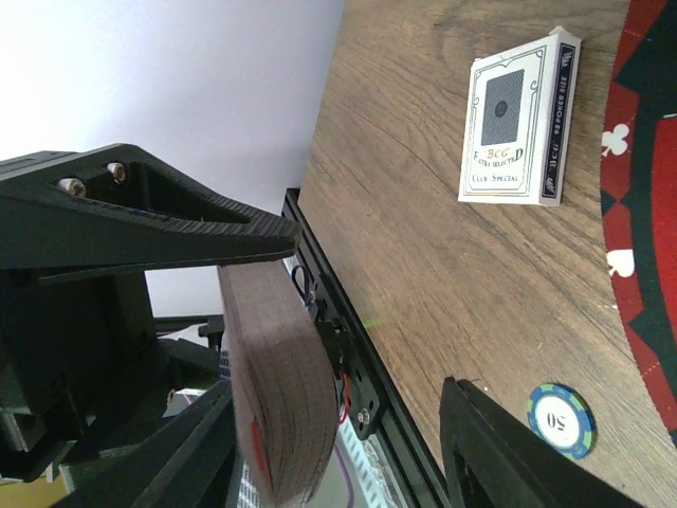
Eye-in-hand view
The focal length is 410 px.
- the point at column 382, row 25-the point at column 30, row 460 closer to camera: The point at column 30, row 460
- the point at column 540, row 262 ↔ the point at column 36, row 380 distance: 9.6 inches
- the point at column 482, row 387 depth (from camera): 11.1 inches
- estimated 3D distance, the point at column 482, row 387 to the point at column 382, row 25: 13.7 inches
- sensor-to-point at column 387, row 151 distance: 15.7 inches
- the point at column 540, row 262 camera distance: 9.5 inches
